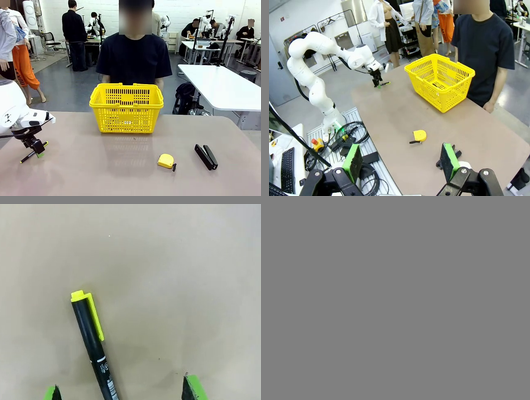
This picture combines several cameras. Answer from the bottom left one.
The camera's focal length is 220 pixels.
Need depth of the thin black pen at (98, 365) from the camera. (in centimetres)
15.0 centimetres

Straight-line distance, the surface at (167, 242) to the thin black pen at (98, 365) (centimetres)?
9.8 centimetres

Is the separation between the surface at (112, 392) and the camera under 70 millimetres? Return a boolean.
false

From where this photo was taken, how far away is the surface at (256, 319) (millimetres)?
154 millimetres

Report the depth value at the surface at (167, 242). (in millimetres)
144 millimetres

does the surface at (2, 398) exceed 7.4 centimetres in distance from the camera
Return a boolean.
true

